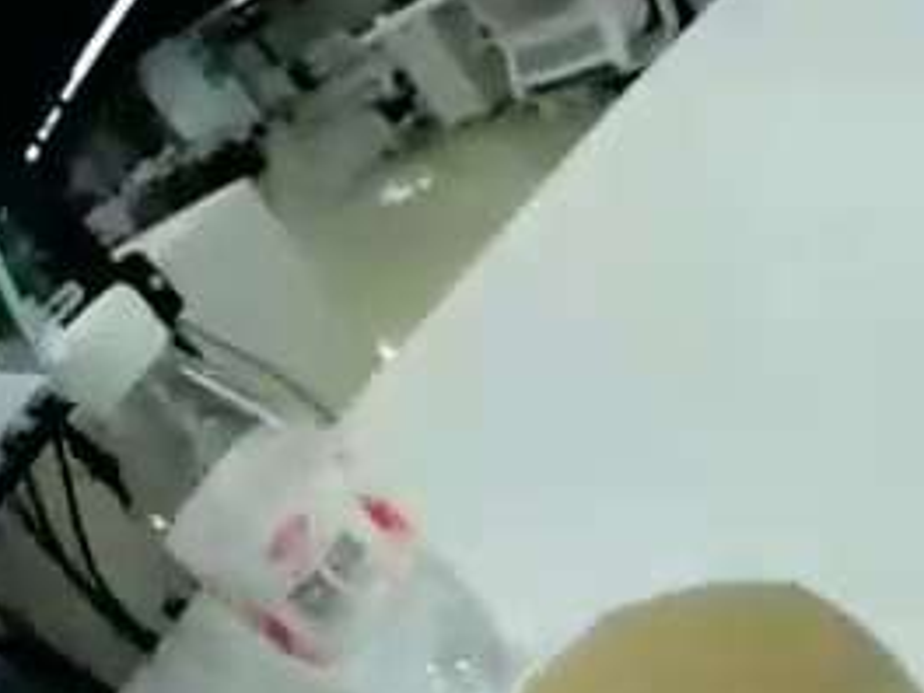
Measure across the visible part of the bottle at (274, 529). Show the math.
True size ≈ 5.4 cm
Edges: (211, 593), (347, 457)
Size in the image = sqrt((347 - 211)^2 + (593 - 457)^2) = 192 px
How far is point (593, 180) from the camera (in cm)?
53.1
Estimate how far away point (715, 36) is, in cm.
65.1
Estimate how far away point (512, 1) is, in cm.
220.7
